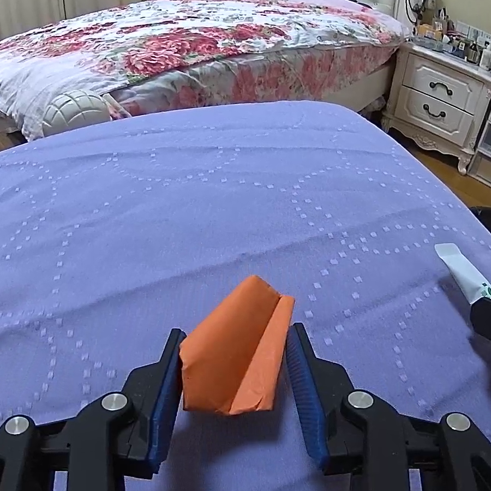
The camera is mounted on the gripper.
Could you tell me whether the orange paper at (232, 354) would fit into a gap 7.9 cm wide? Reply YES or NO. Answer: YES
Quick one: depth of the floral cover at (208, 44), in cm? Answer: roughly 55.3 cm
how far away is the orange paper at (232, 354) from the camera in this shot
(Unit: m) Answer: roughly 0.108 m
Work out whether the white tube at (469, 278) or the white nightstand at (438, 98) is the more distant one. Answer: the white nightstand
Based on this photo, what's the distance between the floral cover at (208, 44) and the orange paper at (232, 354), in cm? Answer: roughly 62.8 cm
